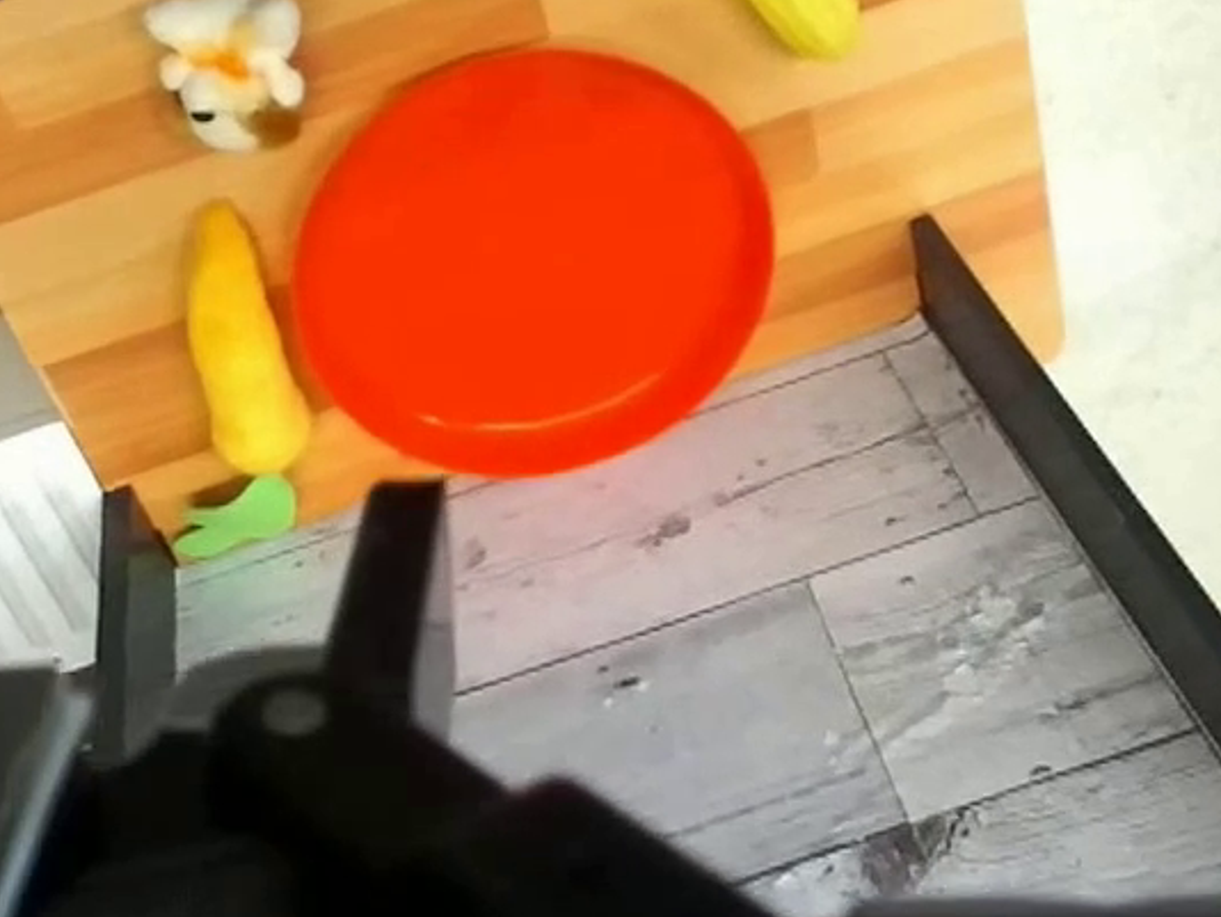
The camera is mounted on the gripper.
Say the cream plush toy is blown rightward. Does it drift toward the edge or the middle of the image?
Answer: the middle
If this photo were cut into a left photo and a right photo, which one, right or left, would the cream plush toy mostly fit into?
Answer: left
